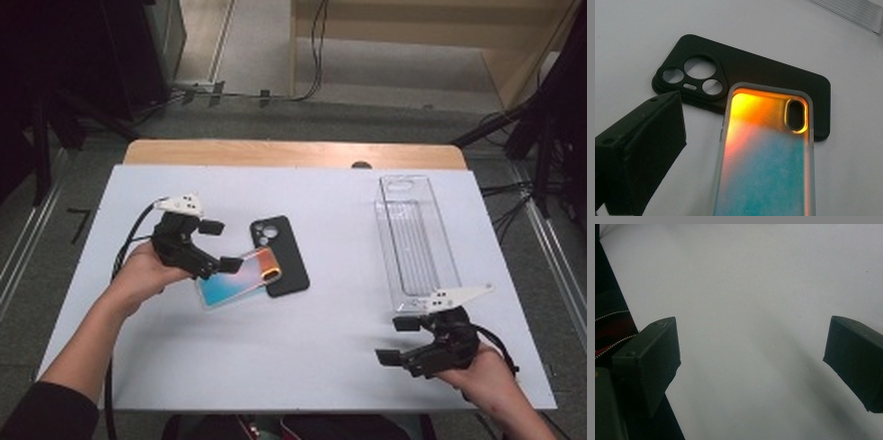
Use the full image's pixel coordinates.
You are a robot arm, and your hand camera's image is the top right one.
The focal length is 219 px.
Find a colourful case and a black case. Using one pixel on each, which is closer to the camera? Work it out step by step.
Colourful case: at (766, 151), depth ≈ 18.0 cm
Black case: at (756, 77), depth ≈ 21.4 cm
Compare the depths: 18.0 < 21.4
Closer to the camera: colourful case
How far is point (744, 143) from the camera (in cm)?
17.9
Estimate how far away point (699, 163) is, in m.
0.17
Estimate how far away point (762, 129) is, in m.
0.19
